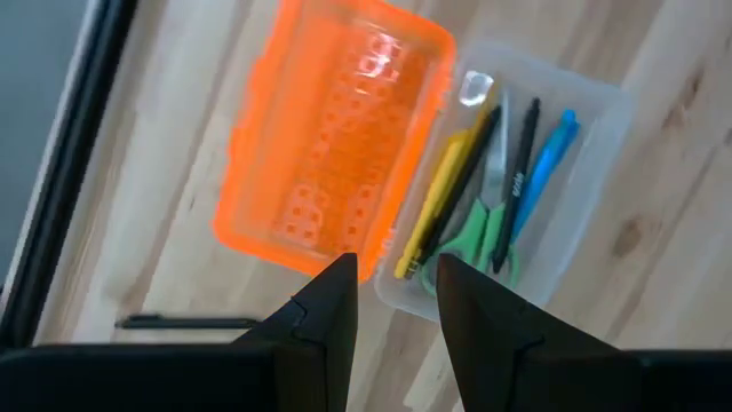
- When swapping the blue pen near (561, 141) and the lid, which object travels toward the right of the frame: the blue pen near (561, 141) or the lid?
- the lid
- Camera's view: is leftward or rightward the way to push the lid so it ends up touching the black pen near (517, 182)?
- rightward
